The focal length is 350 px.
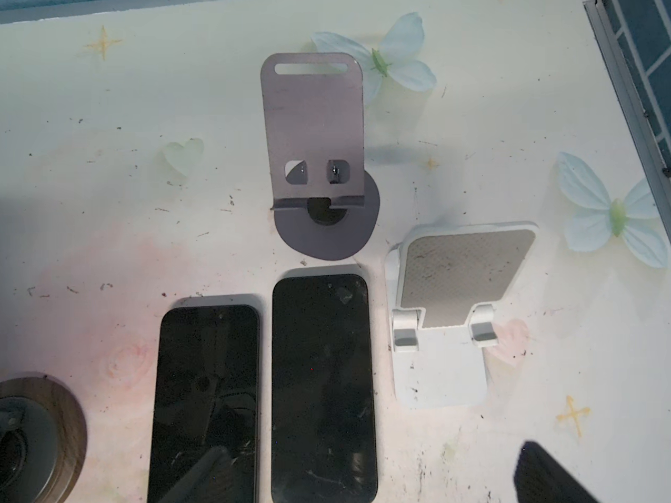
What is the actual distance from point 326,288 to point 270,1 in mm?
274

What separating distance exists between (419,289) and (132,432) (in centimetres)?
22.5

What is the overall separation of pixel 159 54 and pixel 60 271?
199mm

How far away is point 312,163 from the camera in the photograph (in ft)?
0.747

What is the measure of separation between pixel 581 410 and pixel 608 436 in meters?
0.024

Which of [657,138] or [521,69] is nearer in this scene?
[521,69]

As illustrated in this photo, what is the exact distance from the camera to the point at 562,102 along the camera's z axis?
314 millimetres

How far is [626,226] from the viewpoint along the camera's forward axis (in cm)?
28.0

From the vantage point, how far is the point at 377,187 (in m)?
0.300

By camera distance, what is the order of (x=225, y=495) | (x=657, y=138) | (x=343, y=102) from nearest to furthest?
(x=225, y=495)
(x=343, y=102)
(x=657, y=138)

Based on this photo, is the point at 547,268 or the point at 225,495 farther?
the point at 547,268

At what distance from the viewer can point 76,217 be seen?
1.012ft

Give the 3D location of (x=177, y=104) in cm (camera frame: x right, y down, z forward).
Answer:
(-14.0, -12.3, 33.3)

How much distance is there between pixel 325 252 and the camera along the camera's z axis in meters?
0.287

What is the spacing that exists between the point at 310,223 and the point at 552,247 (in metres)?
0.200

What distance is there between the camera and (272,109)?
0.218m

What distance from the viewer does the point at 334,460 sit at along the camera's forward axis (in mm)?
243

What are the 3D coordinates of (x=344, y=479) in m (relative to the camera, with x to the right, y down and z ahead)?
(0.007, 0.144, 0.240)

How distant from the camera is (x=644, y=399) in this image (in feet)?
0.805

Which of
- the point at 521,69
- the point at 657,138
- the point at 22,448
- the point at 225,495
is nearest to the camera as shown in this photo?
the point at 225,495

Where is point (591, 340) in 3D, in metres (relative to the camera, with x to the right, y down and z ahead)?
(0.199, 0.064, 0.258)

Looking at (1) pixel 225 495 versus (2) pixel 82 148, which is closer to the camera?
(1) pixel 225 495

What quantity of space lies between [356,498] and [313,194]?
0.628ft
